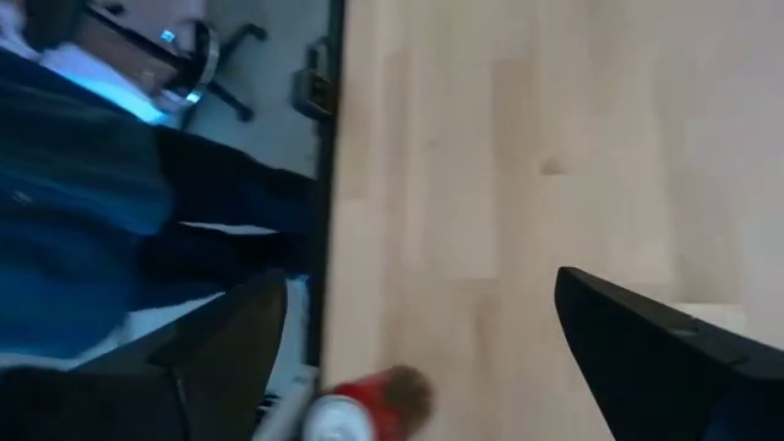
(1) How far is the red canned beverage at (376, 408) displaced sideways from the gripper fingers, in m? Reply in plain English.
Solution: In the left-right direction, the red canned beverage at (376, 408) is displaced from the claw by 0.023 meters left.
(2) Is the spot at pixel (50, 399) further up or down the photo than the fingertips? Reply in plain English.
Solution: In the photo, the spot at pixel (50, 399) appears further down.
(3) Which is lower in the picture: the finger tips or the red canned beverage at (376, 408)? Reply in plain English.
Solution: In the picture, the red canned beverage at (376, 408) appears lower than the finger tips.
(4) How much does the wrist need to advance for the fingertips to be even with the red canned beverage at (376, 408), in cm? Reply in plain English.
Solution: Looking down the gripper's axis, the fingertips are behind the red canned beverage at (376, 408) by 12.3 centimeters.
